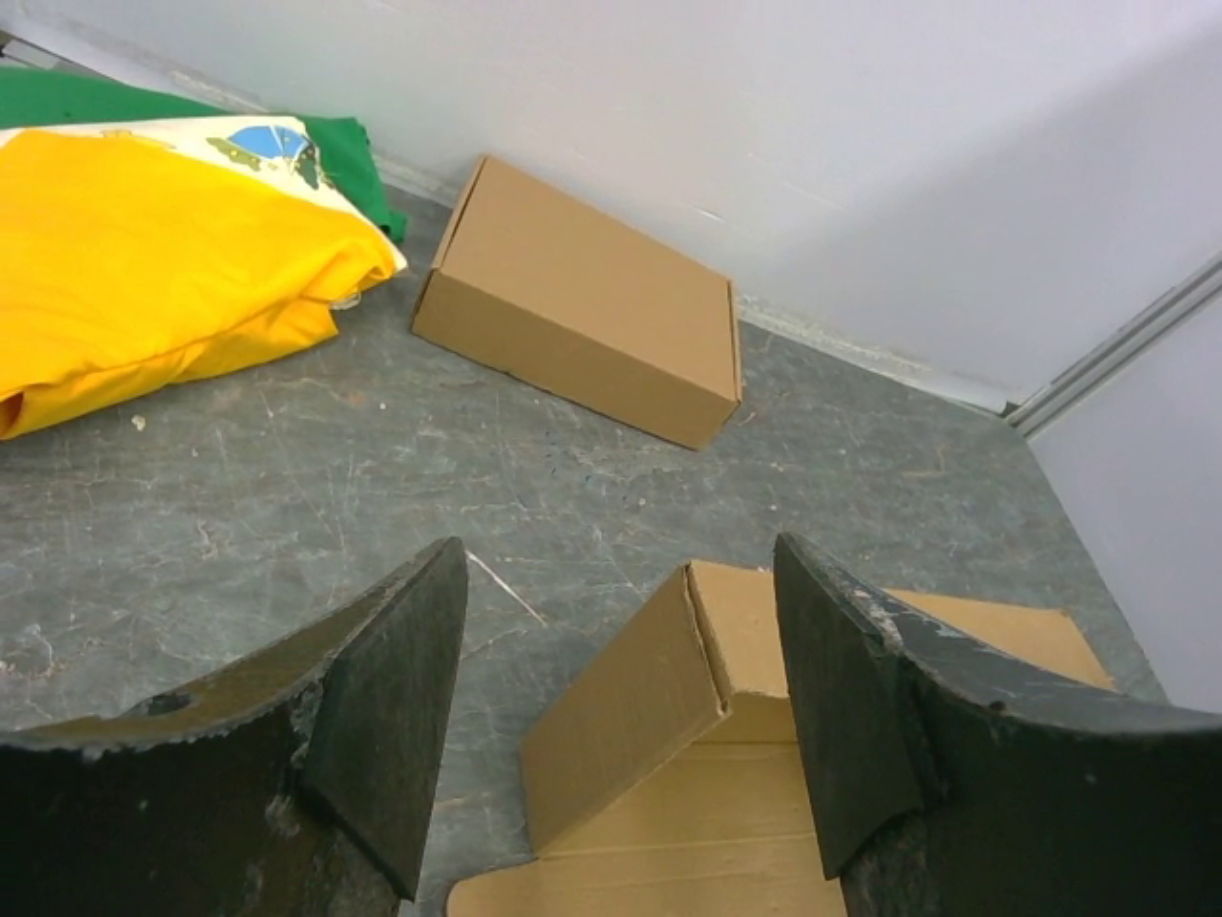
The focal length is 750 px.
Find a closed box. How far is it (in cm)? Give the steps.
Location: (583, 306)
Edge pixels: (442, 241), (740, 371)
Size in pixels = √((740 - 442)² + (371 - 241)²) = 325 px
Actual size ≈ 26.1 cm
Distance = focal length × actual size / size in pixels = 750 × 26.1 / 325 = 60.2 cm
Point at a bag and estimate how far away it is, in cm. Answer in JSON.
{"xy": [153, 249], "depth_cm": 42.2}
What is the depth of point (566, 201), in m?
0.666
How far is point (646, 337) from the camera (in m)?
0.599
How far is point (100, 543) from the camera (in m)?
0.372
